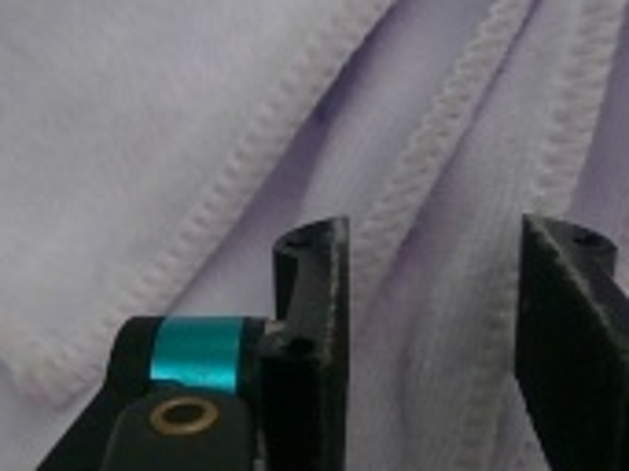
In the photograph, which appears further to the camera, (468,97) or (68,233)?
(68,233)

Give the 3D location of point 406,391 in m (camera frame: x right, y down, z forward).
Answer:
(0.014, 0.024, 0.122)

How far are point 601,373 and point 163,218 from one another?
103 millimetres

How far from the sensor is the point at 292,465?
0.074 metres

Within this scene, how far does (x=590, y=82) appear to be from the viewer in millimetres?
123

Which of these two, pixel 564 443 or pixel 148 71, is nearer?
pixel 564 443

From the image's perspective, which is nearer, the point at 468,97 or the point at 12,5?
the point at 468,97

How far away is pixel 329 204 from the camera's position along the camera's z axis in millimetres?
155

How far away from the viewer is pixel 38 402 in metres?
0.140

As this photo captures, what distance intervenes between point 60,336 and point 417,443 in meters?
0.069

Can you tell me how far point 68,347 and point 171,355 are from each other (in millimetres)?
68

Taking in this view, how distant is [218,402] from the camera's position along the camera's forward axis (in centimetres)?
7.2

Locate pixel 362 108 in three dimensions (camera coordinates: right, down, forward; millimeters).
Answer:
(10, -26, 163)

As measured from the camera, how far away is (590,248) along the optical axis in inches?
3.61

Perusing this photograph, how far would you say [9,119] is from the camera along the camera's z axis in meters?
0.173

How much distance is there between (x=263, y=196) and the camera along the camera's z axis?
165 millimetres

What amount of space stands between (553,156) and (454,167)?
22 millimetres
